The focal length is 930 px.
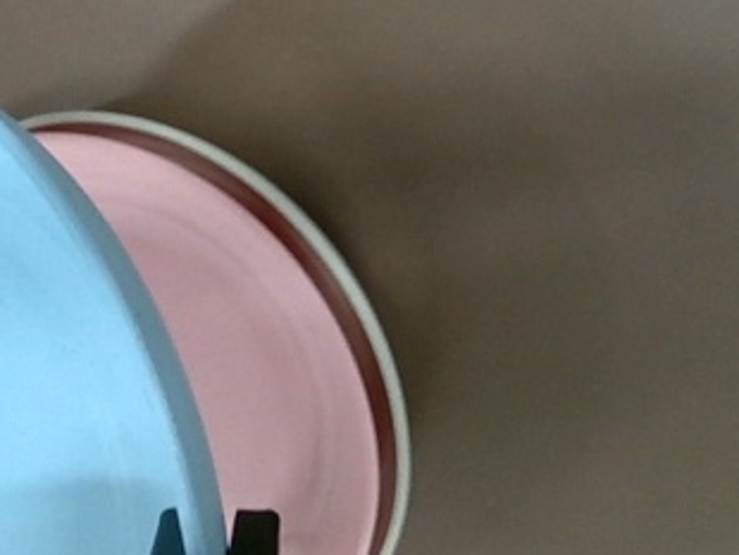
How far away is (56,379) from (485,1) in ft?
0.494

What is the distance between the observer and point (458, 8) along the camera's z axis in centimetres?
25.6

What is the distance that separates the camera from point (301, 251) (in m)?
0.258

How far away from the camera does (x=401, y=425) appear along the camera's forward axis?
26.9 centimetres

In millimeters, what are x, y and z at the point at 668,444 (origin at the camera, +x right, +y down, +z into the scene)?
(85, 47, 276)

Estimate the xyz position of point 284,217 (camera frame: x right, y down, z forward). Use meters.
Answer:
(-0.024, -0.017, 0.259)

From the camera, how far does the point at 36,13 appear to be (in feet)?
0.970

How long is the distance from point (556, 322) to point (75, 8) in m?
0.182

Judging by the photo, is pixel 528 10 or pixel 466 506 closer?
pixel 528 10

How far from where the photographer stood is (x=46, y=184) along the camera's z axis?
14.2 centimetres

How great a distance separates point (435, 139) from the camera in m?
0.268

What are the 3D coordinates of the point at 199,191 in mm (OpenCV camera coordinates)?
(-49, -25, 260)

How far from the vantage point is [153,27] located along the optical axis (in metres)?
0.284

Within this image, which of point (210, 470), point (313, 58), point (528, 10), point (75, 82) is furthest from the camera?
point (75, 82)

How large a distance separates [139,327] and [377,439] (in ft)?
0.442

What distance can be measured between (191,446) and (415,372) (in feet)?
0.501

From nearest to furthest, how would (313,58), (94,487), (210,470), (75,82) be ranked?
(210,470), (94,487), (313,58), (75,82)

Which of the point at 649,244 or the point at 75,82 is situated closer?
the point at 649,244

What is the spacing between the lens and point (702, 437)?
10.71 inches

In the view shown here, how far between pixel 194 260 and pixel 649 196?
13.0 centimetres

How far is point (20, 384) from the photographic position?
202mm

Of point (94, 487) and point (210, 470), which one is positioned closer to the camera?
point (210, 470)

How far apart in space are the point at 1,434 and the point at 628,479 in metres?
0.179
